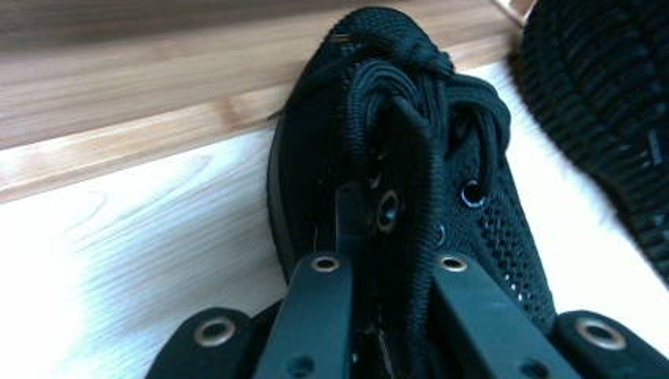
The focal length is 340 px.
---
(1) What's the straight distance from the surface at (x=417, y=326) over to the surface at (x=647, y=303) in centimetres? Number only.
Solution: 22.1
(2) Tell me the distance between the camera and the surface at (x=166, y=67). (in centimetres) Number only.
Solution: 20.0
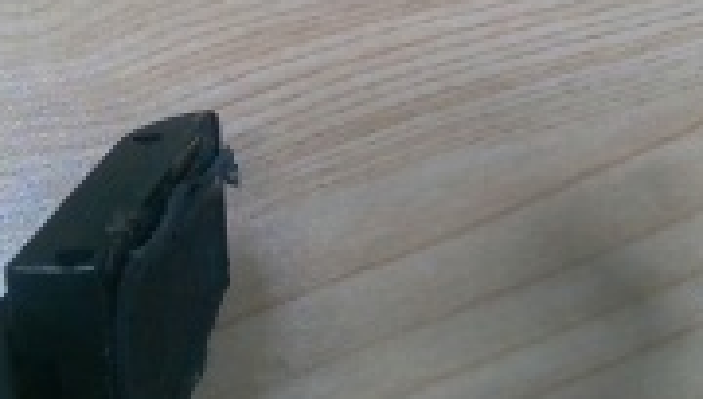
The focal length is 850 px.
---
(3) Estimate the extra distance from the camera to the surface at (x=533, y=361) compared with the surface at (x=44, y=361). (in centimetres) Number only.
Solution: 4.1
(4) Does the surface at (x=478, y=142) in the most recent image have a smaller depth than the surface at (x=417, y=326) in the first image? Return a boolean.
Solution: False
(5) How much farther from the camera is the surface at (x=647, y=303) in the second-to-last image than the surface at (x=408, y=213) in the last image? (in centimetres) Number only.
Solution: 8.6
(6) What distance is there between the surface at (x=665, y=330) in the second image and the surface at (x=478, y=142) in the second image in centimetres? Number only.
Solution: 3.6
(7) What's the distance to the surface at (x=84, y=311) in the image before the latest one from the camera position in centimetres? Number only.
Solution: 13.5
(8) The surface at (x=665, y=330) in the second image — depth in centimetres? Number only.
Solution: 11.3
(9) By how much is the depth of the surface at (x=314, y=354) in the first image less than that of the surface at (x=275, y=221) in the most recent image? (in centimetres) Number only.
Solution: 6.4
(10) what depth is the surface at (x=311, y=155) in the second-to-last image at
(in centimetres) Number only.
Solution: 13.2
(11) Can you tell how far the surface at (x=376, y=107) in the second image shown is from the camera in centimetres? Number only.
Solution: 12.4
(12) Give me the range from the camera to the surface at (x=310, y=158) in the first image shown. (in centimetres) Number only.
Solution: 13.2
